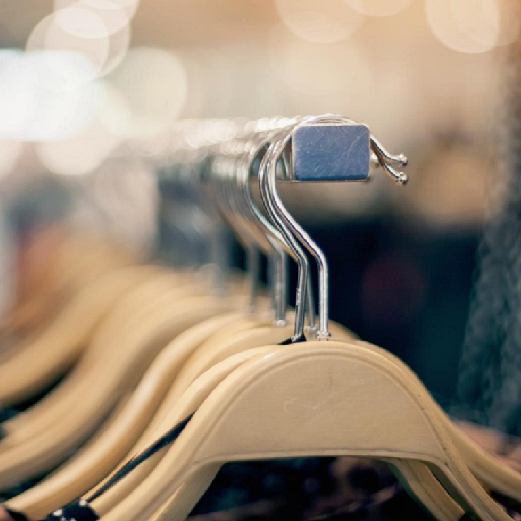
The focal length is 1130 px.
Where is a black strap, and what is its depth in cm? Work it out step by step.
Position in the image: (142, 458)
Endpoints: (76, 520), (192, 416)
Apparent size = √((192 − 76)² + (520 − 416)²) = 156 px
True size ≈ 8.5 cm
Distance from the camera = focal length × true size / apparent size = 1130 × 8.5 / 156 = 61.6 cm
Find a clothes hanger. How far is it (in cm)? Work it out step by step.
Position in the image: (117, 428)
Endpoints: (33, 517), (233, 312)
Apparent size = √((233 − 33)² + (517 − 312)²) = 286 px
True size ≈ 17.4 cm
Distance from the camera = focal length × true size / apparent size = 1130 × 17.4 / 286 = 68.7 cm
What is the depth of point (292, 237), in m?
0.662
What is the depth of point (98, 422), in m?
0.795
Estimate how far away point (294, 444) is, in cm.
61.5
